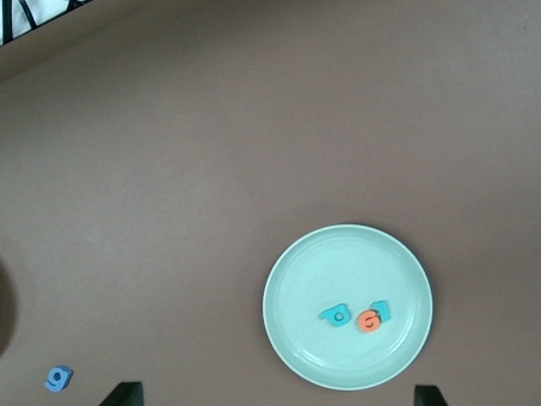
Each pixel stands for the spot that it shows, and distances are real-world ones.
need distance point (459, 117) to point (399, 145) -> 7.7 cm
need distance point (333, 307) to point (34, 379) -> 40.2 cm
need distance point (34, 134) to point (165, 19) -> 21.7 cm
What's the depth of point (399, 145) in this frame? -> 54.3 cm
